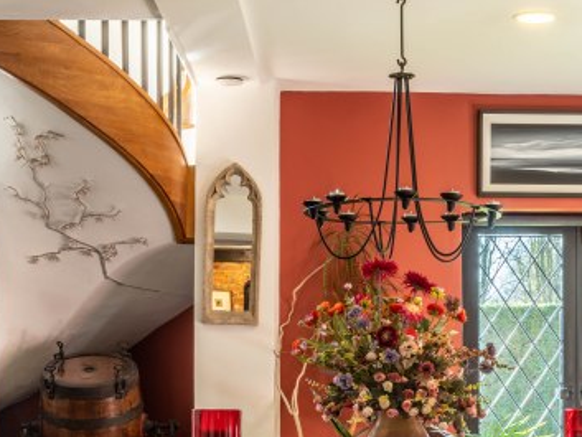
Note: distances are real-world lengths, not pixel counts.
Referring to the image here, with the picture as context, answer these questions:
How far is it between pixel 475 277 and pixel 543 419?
2.60 feet

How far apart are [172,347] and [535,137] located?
2518 millimetres

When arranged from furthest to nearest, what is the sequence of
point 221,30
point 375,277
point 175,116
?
point 175,116
point 221,30
point 375,277

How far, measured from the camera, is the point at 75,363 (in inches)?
258

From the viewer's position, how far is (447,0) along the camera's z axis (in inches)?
184

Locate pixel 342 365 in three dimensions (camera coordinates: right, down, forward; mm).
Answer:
(142, 408, 3360)

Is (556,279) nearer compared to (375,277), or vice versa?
(375,277)

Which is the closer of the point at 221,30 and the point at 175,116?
the point at 221,30

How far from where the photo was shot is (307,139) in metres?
6.08

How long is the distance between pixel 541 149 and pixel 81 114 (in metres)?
2.22

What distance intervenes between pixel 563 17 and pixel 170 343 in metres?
3.34

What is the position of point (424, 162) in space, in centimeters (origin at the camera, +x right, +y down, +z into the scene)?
(66, -28, 604)

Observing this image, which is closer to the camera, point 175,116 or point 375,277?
point 375,277

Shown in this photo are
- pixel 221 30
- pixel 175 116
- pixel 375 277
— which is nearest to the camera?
pixel 375 277

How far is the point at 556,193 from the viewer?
5.97m

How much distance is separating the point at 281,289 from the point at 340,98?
997 mm

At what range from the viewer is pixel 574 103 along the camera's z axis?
6.05 meters

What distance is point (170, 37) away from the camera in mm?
5205

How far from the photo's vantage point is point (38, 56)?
5.41 meters

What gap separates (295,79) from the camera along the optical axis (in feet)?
19.6

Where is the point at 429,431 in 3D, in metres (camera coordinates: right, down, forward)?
(0.42, 0.65, 3.64)

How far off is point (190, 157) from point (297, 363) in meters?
1.20

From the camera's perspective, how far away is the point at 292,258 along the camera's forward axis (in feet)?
19.7
